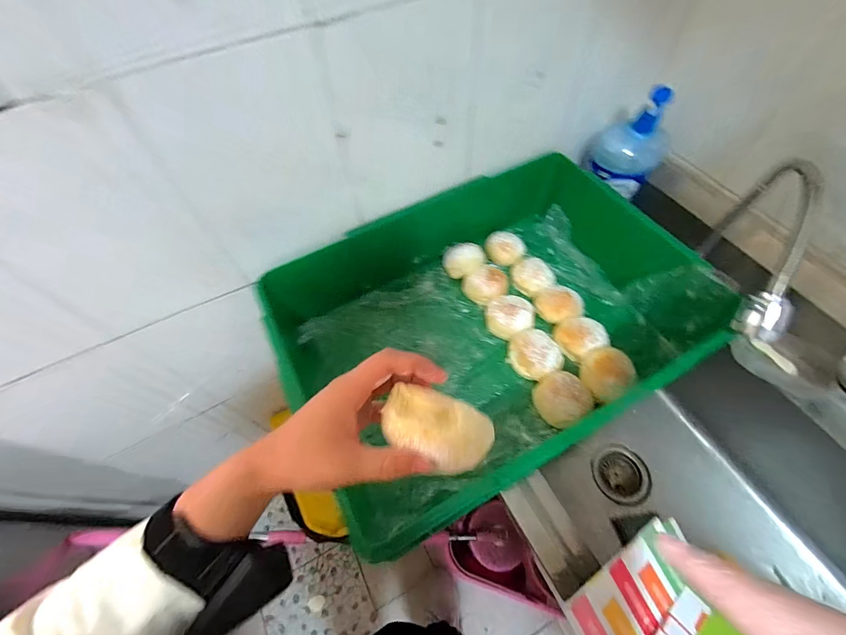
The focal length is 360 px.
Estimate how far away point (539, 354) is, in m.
0.569
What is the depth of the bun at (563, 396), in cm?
55.3
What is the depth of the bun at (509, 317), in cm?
63.1
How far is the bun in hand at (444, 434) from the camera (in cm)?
24.5
